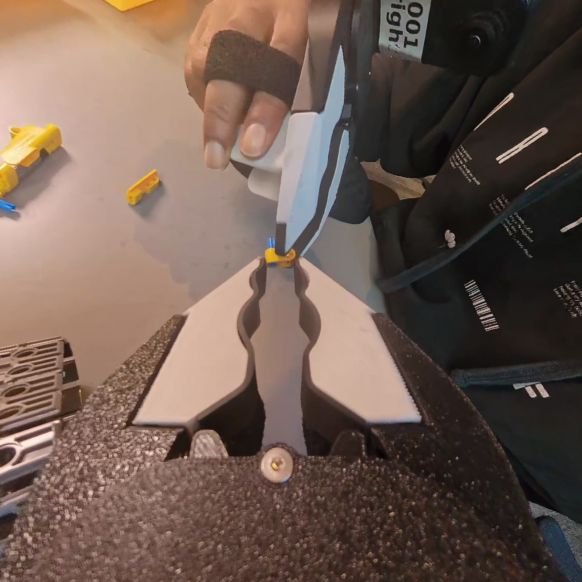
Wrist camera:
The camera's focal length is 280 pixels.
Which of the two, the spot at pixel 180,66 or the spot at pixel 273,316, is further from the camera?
The spot at pixel 180,66

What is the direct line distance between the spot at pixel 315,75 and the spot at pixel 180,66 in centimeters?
28.7 cm

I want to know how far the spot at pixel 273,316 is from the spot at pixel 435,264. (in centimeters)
14.0 cm

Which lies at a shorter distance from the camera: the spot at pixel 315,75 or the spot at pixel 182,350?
The spot at pixel 182,350

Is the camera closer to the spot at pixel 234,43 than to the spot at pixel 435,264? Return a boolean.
True

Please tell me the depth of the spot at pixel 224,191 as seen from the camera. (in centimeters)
25.3 cm

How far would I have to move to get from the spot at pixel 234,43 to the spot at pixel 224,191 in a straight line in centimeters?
13.4 cm

